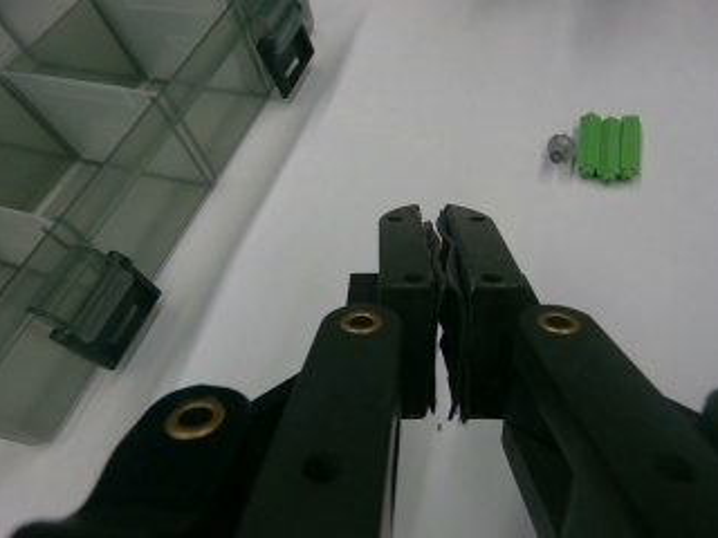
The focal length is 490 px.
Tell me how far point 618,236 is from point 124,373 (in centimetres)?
15.4

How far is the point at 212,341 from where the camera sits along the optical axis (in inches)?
5.92

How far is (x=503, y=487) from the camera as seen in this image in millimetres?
115

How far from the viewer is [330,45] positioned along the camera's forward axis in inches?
8.51

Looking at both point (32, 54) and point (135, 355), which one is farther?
point (32, 54)

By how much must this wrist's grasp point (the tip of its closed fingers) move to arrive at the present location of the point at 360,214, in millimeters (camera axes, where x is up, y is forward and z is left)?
(14, 58, 13)

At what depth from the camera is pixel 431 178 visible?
168 millimetres

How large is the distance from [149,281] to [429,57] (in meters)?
0.140

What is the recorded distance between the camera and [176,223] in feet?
0.552

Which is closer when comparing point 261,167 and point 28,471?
point 28,471

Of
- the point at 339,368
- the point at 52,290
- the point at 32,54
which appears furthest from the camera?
the point at 32,54

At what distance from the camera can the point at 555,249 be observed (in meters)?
0.145

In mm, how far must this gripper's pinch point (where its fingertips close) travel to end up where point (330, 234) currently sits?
61

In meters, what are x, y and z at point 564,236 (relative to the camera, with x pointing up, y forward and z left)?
(0.010, 0.146, -0.064)

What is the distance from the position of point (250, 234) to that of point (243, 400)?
111 mm

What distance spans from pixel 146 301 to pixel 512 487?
0.376 ft

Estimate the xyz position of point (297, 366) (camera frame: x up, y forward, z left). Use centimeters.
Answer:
(-2.8, 14.1, 1.7)

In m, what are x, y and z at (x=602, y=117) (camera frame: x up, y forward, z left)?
(0.055, 0.168, -0.088)

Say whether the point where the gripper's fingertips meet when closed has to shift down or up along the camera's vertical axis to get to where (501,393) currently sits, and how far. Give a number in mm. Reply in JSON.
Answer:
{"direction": "down", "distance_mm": 27}

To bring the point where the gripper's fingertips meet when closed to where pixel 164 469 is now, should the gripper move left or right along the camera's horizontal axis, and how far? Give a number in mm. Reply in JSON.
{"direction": "left", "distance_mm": 35}

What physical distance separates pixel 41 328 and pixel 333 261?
7.9 centimetres

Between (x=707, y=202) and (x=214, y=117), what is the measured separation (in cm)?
16.4

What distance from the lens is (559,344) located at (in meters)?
0.068

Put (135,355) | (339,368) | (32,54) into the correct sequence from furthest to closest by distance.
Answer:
(32,54) → (135,355) → (339,368)

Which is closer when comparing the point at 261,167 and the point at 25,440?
the point at 25,440

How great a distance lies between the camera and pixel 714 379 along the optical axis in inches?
4.62

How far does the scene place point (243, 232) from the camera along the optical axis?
0.170 meters
